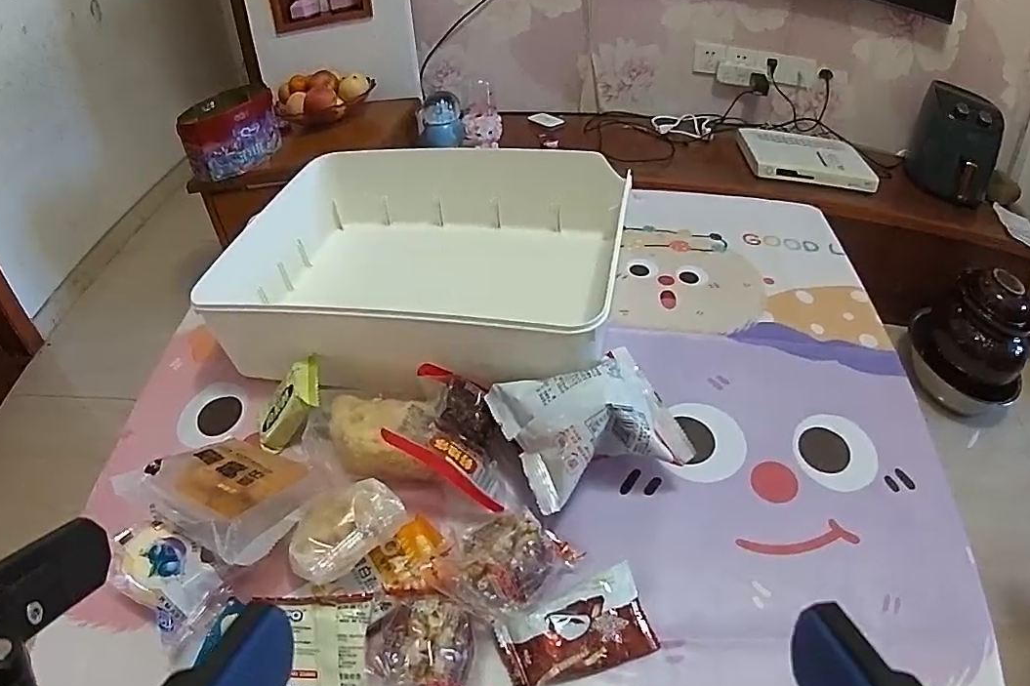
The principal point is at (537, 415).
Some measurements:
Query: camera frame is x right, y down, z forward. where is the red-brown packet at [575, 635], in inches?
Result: (0.7, 4.2, 11.8)
